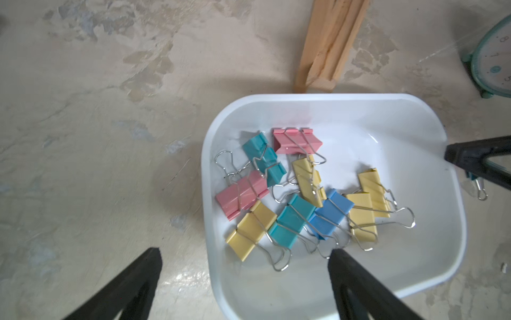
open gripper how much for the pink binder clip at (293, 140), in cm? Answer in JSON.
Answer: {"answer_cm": 2.7}
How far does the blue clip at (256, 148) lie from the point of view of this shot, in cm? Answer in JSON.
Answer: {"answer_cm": 18.2}
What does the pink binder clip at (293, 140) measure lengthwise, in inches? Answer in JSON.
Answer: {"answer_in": 2.0}
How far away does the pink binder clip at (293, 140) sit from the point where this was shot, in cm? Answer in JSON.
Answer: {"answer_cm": 19.1}
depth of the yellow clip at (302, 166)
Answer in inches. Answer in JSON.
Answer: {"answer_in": 7.5}
